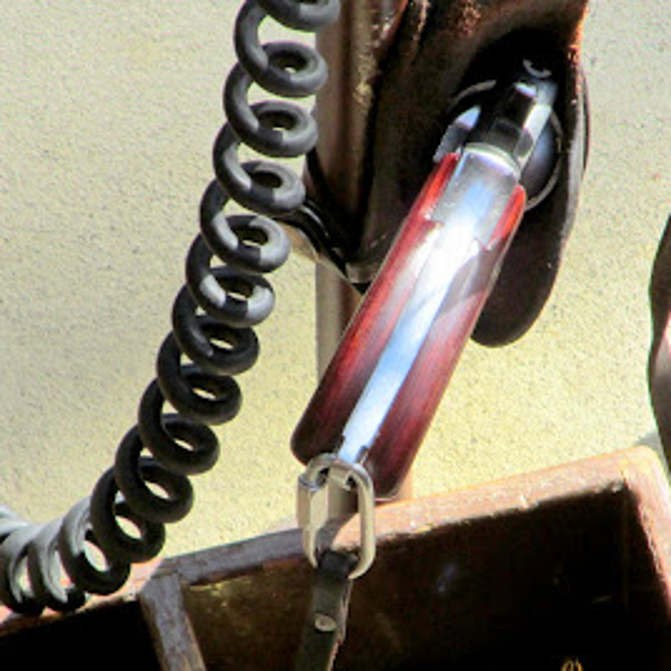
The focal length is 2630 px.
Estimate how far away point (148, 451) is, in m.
1.010
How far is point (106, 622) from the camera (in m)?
1.042
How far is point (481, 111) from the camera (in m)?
0.927
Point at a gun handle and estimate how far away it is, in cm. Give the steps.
Location: (406, 339)
Edge pixels: (349, 459), (459, 156)
Span in the image = √((459 − 349)² + (459 − 156)²) = 322 px
Physical span ≈ 10.4 cm
Depth = focal length × physical span / span in the image = 2630 × 10.4 / 322 = 84.9 cm
